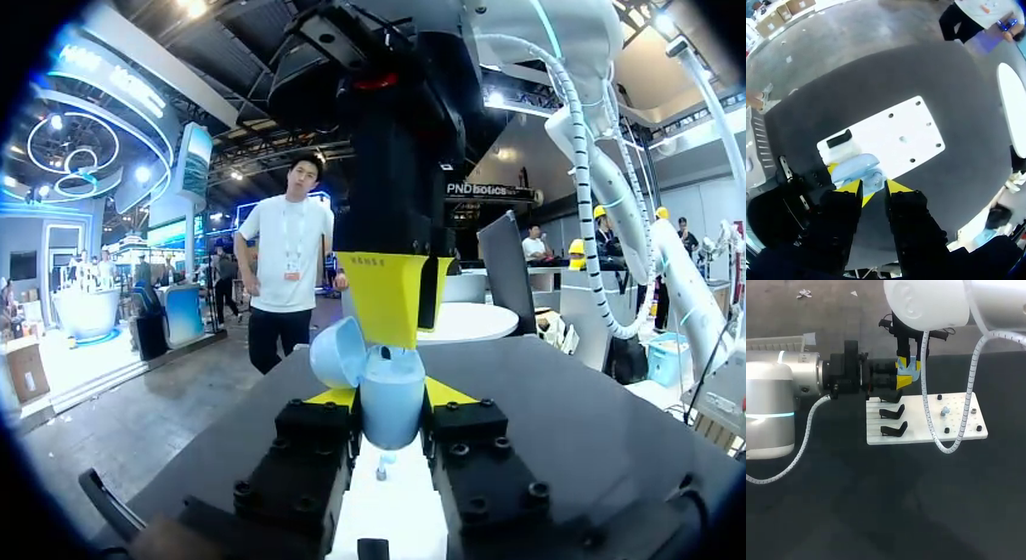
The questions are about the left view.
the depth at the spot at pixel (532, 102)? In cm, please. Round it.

It's about 243cm away.

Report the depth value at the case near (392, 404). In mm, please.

Close to 88mm.

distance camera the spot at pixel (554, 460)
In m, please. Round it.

Somewhere near 0.17m.

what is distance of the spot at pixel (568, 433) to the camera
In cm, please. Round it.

About 21cm.

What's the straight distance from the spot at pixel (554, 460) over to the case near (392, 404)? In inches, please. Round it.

I'd say 10in.

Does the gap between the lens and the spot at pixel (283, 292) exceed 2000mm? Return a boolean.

false

